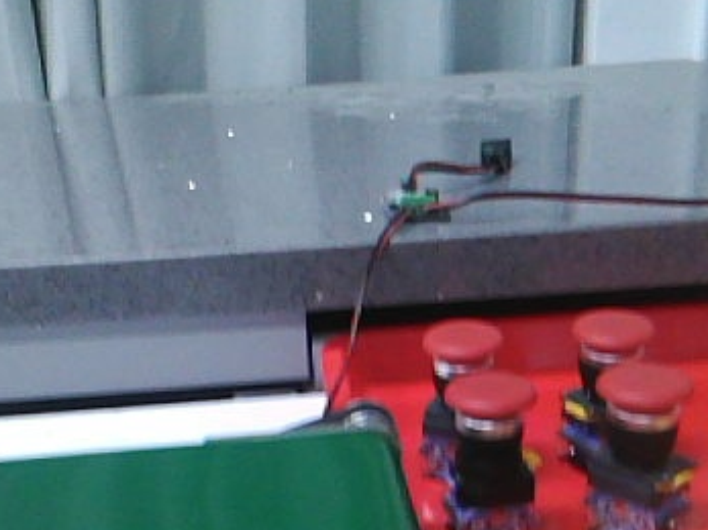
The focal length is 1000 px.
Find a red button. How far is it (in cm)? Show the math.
Pixel: (492, 394)
Endpoints: (445, 395), (535, 395)
Size in pixels = 535 - 445 = 90 px
Real size ≈ 3.6 cm
Distance = focal length × real size / size in pixels = 1000 × 3.6 / 90 = 40.0 cm
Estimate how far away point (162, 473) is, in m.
0.386
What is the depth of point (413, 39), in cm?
114.6
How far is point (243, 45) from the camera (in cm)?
113.6
